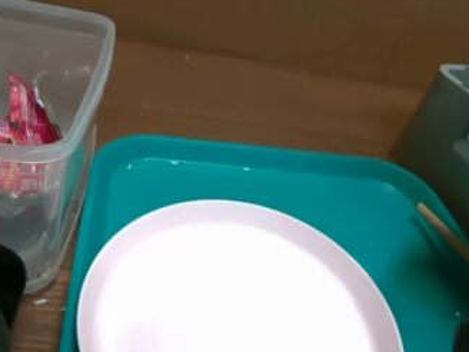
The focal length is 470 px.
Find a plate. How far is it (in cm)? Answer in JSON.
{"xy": [236, 325], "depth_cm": 27.7}
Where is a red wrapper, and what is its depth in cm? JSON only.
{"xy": [0, 183], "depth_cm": 22.7}
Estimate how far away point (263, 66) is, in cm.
61.3
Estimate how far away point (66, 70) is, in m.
0.369
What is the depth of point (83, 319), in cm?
24.7
